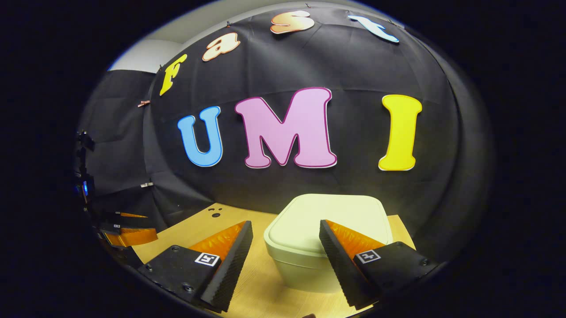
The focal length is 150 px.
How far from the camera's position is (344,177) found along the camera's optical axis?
47.7 cm

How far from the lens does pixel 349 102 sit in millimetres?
372

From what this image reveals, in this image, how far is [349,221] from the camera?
0.689ft

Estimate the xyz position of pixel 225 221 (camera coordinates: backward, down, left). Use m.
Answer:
(-0.629, 0.343, 0.295)

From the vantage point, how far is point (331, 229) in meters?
0.121

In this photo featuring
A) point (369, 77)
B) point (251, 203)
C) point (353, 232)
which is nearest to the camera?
point (353, 232)

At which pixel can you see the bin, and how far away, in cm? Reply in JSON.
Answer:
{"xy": [330, 216], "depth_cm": 23.5}

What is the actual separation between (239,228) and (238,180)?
0.535 metres

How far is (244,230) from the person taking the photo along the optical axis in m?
0.119

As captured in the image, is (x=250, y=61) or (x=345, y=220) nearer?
(x=345, y=220)

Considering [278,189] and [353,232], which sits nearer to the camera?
[353,232]

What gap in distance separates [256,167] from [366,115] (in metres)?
0.463

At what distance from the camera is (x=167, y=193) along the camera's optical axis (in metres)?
0.733

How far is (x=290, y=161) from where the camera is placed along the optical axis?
51.2 cm

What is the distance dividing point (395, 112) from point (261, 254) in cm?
71.9

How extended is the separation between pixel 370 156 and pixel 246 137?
1.500ft

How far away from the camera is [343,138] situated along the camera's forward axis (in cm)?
42.3

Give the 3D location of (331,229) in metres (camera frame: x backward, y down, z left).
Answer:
(-0.122, 0.075, -0.049)
